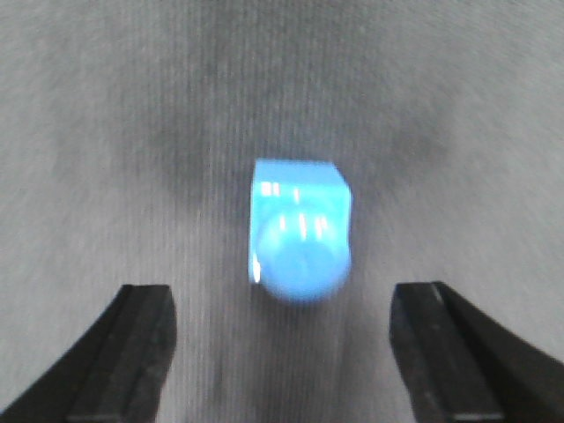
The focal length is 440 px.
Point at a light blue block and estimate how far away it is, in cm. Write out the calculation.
Pixel: (300, 198)
Edge pixels: (249, 229), (348, 233)
Size in the image = sqrt((348 - 249)**2 + (233 - 229)**2) = 99 px
Actual size ~ 3.0 cm
Depth = focal length * actual size / size in the image = 440 * 3.0 / 99 = 13.3 cm
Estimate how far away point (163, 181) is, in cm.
16.6
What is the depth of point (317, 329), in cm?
19.0
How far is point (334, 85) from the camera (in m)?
0.16
